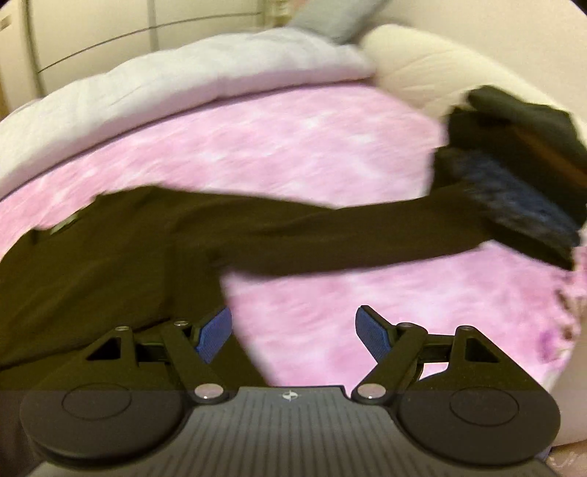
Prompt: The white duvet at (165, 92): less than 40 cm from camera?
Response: nope

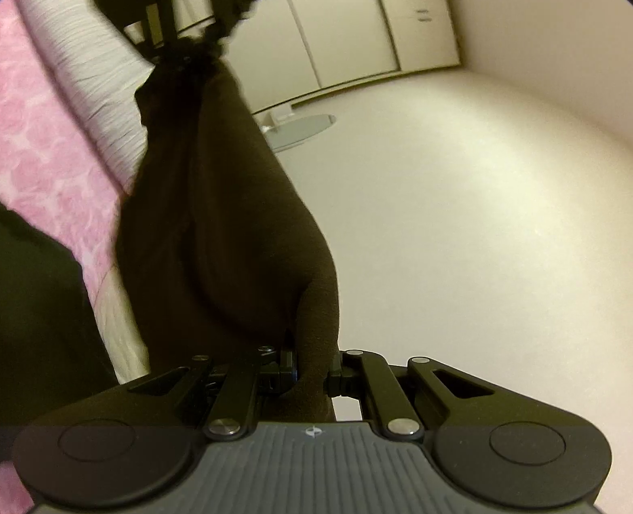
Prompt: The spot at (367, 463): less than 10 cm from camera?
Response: yep

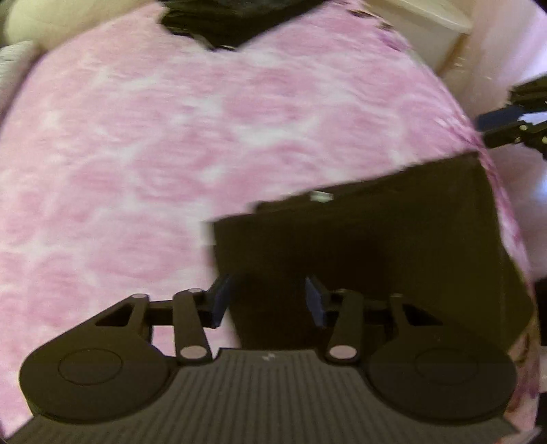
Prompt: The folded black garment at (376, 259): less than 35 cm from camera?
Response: yep

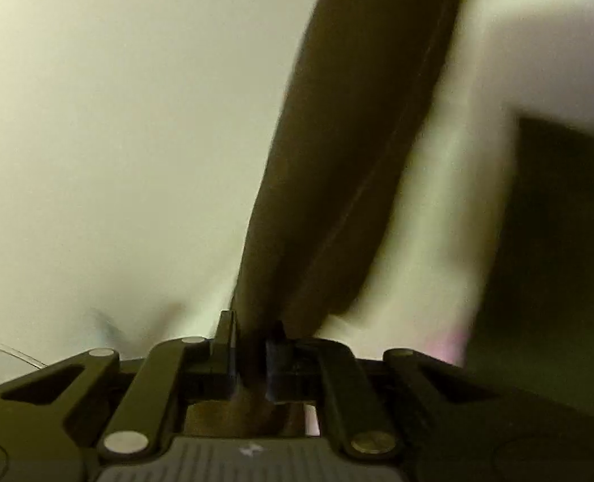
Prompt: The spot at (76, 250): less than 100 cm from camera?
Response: yep

